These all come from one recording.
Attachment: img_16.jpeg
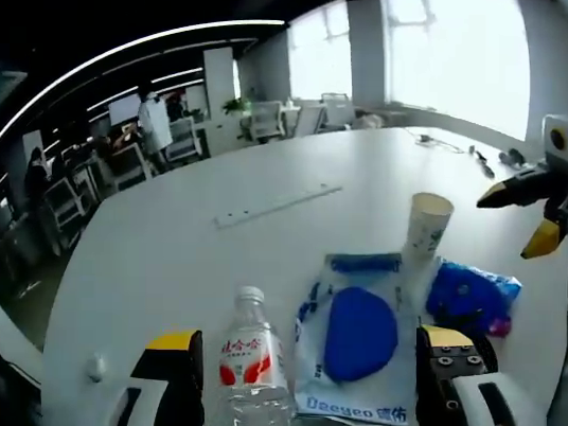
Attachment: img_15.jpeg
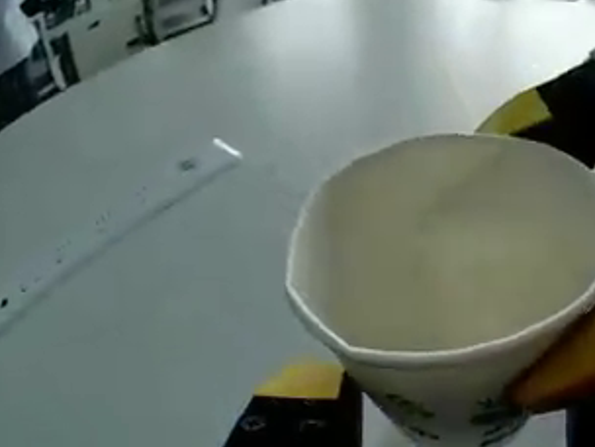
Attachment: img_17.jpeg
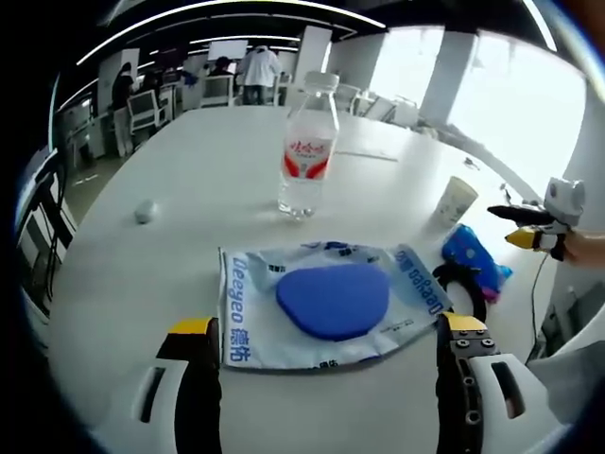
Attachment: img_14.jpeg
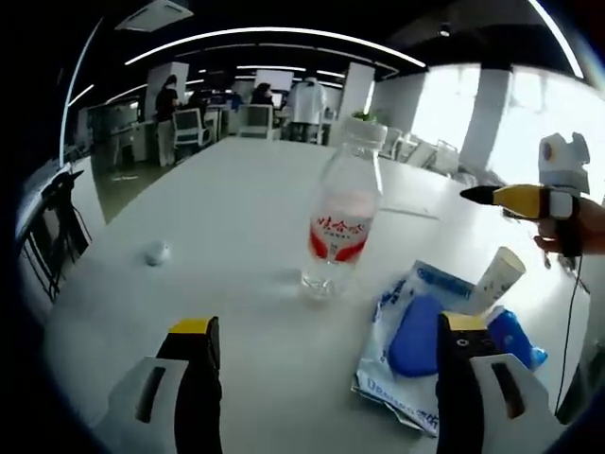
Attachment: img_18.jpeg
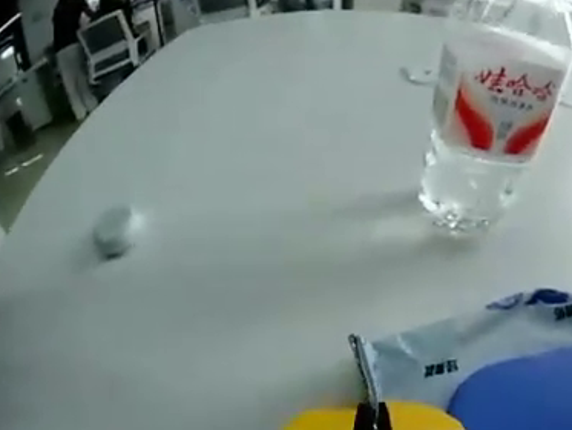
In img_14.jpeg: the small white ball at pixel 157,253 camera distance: 0.19 meters.
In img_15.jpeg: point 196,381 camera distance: 0.19 meters.
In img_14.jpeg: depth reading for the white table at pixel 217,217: 0.29 meters.
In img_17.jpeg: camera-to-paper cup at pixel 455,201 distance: 0.29 meters.
